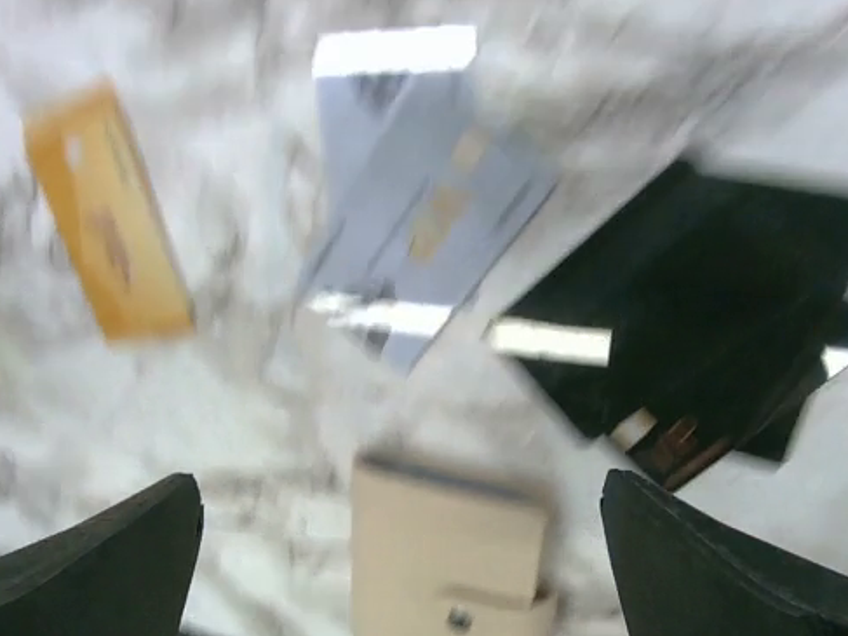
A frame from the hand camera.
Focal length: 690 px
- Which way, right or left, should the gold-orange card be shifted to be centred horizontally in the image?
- Right.
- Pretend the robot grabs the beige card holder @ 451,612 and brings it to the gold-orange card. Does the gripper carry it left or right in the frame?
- Left.
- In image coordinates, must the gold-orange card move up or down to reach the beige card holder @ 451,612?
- Down.
